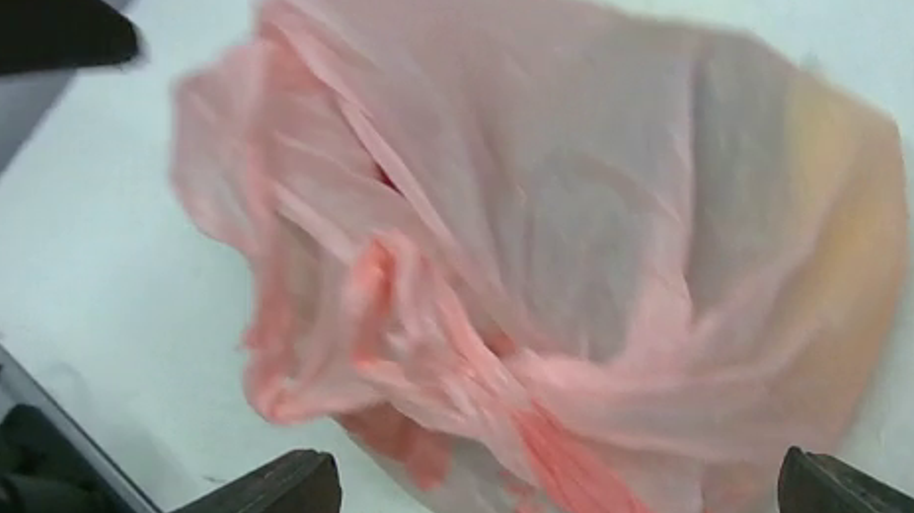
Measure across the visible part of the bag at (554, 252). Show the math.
True size: about 30.0 cm
Edges: (251, 32), (827, 450)
Size in pixels = sqrt((827 - 251)^2 + (450 - 32)^2) = 712 px
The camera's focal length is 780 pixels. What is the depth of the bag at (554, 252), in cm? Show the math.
Depth = focal length * true size / size in pixels = 780 * 30.0 / 712 = 32.9 cm
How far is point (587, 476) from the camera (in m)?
0.27
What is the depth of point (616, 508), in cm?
27.2
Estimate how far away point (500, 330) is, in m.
0.28
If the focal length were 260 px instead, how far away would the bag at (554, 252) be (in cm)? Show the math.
Depth = focal length * true size / size in pixels = 260 * 30.0 / 712 = 11.0 cm
